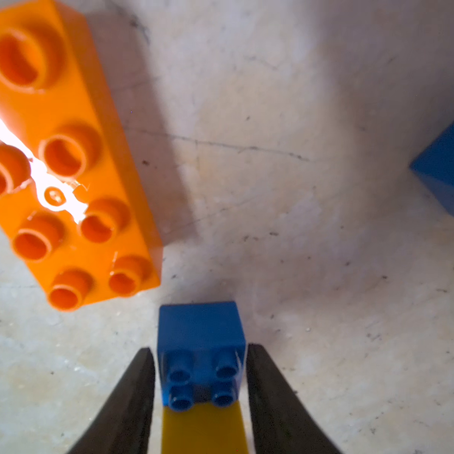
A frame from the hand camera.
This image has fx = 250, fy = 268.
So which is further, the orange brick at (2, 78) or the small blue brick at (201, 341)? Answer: The small blue brick.
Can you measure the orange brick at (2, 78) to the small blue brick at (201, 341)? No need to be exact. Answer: Approx. 8 centimeters.
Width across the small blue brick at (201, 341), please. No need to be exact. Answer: Approx. 3 centimeters.
